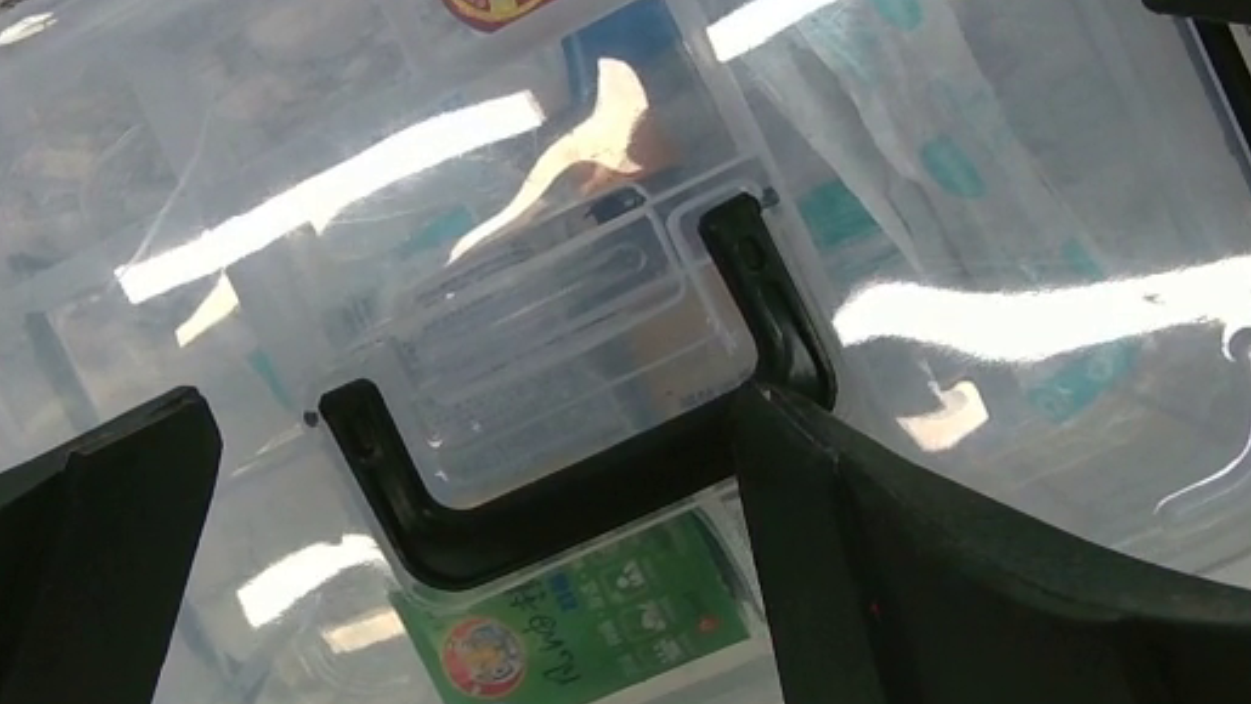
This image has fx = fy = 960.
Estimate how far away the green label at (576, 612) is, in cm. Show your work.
Actual size: about 5.7 cm
Endpoints: (428, 674), (726, 551)
Apparent size = sqrt((726 - 428)^2 + (674 - 551)^2) = 322 px
Depth = focal length * actual size / apparent size = 960 * 5.7 / 322 = 17.0 cm
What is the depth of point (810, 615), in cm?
11.5
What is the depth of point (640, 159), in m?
0.15
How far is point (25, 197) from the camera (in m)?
0.16
